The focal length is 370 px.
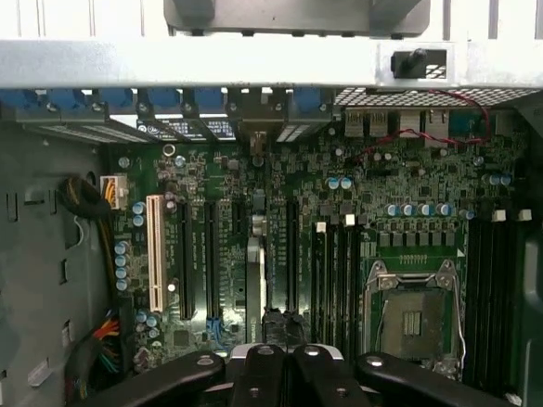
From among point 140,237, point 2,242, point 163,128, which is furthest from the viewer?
point 140,237

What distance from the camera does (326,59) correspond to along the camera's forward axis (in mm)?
126

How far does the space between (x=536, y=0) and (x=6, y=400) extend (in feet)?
1.460

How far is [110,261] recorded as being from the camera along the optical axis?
0.891 feet

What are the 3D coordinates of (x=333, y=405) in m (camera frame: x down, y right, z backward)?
(0.043, 0.013, -0.077)

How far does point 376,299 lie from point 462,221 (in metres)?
0.092

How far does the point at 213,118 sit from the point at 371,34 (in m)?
0.186

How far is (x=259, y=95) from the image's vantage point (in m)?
0.163

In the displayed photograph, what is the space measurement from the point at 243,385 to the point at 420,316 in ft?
0.798

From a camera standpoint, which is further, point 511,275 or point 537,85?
point 511,275

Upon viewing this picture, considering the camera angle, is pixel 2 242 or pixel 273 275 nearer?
pixel 2 242

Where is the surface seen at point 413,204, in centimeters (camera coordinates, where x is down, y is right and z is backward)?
(0.1, 11.0, -28.4)

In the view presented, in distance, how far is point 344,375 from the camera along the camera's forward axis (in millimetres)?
92

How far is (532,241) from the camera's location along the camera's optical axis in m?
0.288

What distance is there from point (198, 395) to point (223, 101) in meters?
0.116

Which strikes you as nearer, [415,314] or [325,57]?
[325,57]

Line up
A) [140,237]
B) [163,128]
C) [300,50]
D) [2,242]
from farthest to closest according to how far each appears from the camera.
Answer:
[140,237] > [163,128] > [2,242] > [300,50]

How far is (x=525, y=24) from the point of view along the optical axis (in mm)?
301

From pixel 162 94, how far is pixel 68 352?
0.172 m

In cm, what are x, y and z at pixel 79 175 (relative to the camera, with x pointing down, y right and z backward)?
(-1.8, -12.6, -23.7)

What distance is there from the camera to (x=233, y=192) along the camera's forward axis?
0.277 m

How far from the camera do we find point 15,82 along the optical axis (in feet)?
0.397

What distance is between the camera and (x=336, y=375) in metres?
0.092
